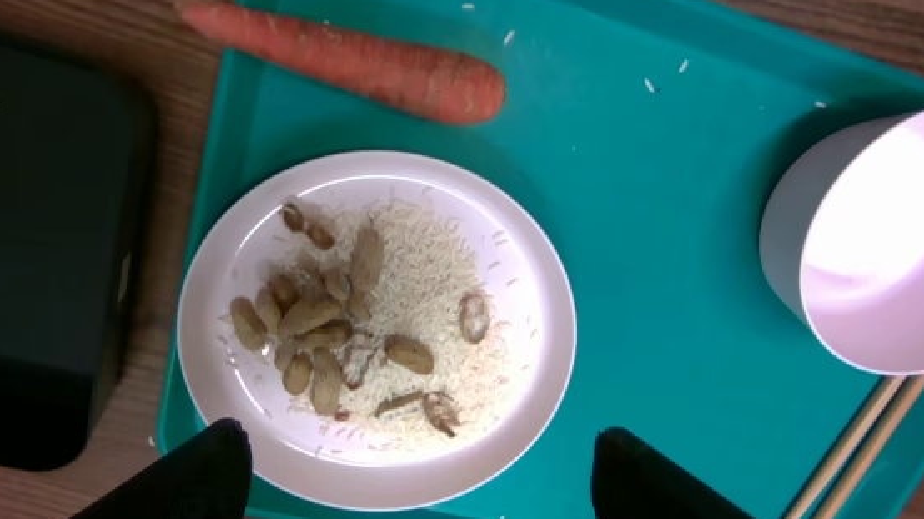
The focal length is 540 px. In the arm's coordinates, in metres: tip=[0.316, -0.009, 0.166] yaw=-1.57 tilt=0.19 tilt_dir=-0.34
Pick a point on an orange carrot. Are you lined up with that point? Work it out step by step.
Orange carrot: at (431, 80)
Spot straight below the gripper: (400, 232)
Gap right in the picture ≈ 0.012 m
Gap up in the picture ≈ 0.066 m
Picture right, in the arm's axes = (cos(yaw), sin(yaw)) = (cos(-1.57), sin(-1.57)) = (0.001, -1.000)
Picture up, in the arm's axes = (-sin(yaw), cos(yaw)) = (1.000, 0.001)
Move = gap right × picture right + gap up × picture up = 0.012 × (0.001, -1.000) + 0.066 × (1.000, 0.001) = (0.066, -0.012) m
Goal = tip + move = (0.316, -0.009) + (0.066, -0.012) = (0.382, -0.021) m
Length of the move = √(0.066² + (-0.012)²) = 0.067 m
Lined up (within 0.02 m)? 0.067 ≥ 0.02, so no
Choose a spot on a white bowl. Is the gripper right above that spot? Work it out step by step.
White bowl: at (324, 466)
Spot straight below the gripper: (400, 232)
Gap right in the picture ≈ -0.041 m
Gap up in the picture ≈ -0.128 m
Picture right, in the arm's axes = (cos(yaw), sin(yaw)) = (cos(-1.57), sin(-1.57)) = (0.001, -1.000)
Picture up, in the arm's axes = (-sin(yaw), cos(yaw)) = (1.000, 0.001)
Move = gap right × picture right + gap up × picture up = -0.041 × (0.001, -1.000) + (-0.128) × (1.000, 0.001) = (-0.128, 0.041) m
Goal = tip + move = (0.316, -0.009) + (-0.128, 0.041) = (0.188, 0.032) m
Length of the move = √((-0.128)² + 0.041²) = 0.134 m
Lined up (within 0.02 m)? 0.134 ≥ 0.02, so no
